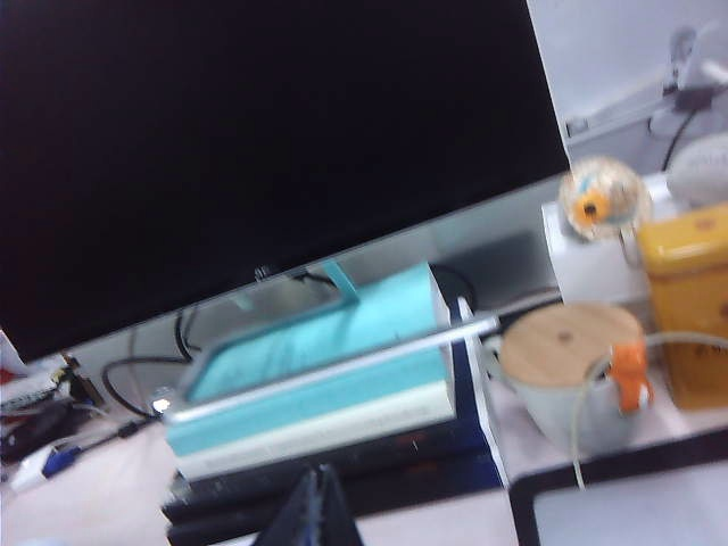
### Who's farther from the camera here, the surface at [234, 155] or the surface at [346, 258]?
The surface at [346, 258].

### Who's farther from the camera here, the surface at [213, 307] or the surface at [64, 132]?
The surface at [213, 307].

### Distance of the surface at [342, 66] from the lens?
39.5 cm.

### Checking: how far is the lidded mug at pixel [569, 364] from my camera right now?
36.7 cm.

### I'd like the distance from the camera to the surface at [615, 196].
40.3 cm.

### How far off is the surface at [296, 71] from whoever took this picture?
39.9 cm.

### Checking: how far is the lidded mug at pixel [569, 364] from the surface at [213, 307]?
42.5 cm.

